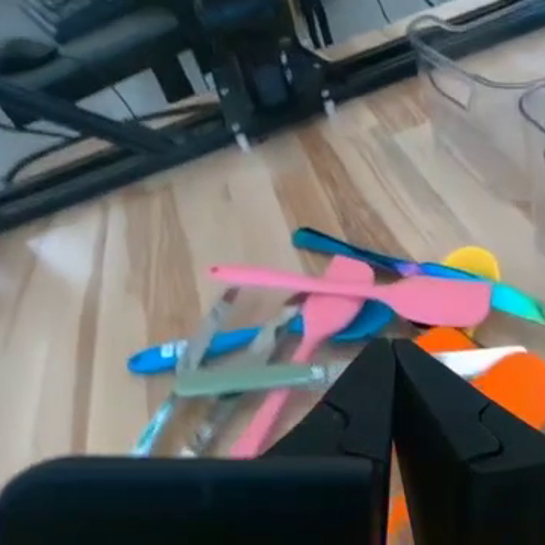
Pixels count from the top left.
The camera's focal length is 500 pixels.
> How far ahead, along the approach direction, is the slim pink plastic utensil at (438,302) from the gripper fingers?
19 cm
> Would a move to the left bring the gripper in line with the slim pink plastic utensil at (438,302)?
No
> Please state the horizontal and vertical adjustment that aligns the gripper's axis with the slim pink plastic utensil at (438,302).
Right: 5 cm / down: 7 cm
